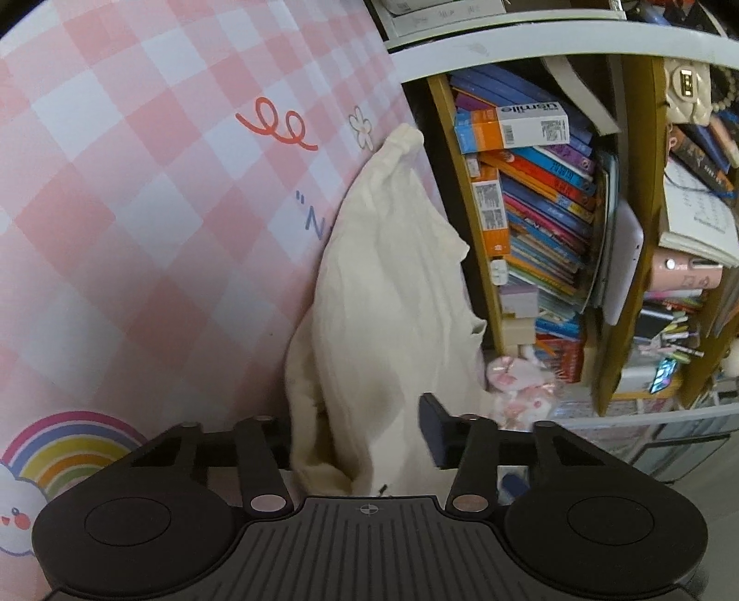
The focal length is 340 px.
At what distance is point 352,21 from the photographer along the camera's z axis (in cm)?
22.3

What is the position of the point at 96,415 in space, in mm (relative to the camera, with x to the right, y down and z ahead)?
(-78, 28, 73)

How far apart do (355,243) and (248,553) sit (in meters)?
0.167

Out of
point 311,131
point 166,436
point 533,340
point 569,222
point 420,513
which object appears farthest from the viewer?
point 533,340

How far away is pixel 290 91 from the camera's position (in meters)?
0.155

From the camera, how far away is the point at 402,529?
53mm

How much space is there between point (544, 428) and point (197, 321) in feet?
0.383

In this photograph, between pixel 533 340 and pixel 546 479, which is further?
pixel 533 340

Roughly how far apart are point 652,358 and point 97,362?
0.822 metres

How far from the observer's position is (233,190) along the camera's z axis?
12.5 centimetres

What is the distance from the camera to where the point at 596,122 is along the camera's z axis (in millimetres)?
323

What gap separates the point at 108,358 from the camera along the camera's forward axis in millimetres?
79

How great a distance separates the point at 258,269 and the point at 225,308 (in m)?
0.025

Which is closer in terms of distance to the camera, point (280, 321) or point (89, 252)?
point (89, 252)

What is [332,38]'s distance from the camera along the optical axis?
19.4cm

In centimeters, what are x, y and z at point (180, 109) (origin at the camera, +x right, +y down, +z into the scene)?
(-7.0, -7.8, 9.7)

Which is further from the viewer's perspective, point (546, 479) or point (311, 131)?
point (311, 131)

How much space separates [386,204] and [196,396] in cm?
18.8

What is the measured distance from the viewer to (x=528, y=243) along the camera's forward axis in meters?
0.559

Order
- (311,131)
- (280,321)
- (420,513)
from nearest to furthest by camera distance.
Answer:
(420,513) < (280,321) < (311,131)

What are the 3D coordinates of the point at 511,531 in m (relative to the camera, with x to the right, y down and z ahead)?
(0.025, 0.038, 0.049)

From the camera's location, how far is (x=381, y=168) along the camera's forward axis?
0.740ft

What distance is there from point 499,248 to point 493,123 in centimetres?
21.9
